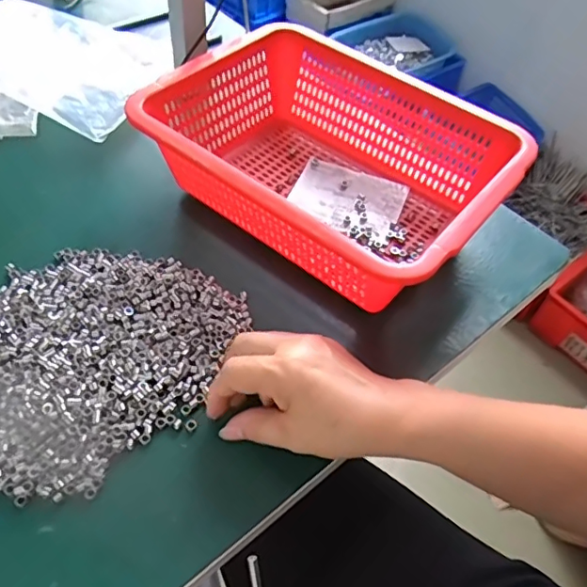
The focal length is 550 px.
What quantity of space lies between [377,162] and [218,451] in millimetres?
346

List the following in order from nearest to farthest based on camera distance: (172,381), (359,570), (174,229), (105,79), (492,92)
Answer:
(172,381) < (359,570) < (174,229) < (105,79) < (492,92)

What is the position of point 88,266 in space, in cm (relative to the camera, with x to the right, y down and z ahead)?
(-17.8, -2.3, 48.0)

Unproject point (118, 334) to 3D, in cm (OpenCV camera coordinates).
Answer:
(-13.8, 3.2, 43.4)

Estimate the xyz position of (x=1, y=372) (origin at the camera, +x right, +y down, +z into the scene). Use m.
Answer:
(-0.215, 0.058, 0.406)

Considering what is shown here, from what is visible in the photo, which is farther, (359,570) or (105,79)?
(105,79)

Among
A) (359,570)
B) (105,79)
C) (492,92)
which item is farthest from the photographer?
(492,92)

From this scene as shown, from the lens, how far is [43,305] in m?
0.45

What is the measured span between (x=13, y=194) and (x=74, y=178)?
59 millimetres

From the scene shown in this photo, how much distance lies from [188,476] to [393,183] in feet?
1.18

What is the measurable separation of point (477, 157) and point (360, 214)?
12.0cm

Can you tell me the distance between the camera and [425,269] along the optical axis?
38.0 centimetres

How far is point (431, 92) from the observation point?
20.66 inches

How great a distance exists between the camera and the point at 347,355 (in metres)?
0.39

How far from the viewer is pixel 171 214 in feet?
1.76

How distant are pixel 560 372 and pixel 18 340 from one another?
129.7 centimetres

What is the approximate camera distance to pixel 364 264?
379mm

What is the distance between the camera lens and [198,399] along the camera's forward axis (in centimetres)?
40.8

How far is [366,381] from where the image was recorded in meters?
0.36

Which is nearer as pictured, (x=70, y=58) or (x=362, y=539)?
(x=362, y=539)

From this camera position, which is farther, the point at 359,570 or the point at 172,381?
the point at 359,570

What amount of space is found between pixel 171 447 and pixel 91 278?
0.17m

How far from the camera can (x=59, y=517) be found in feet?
1.16
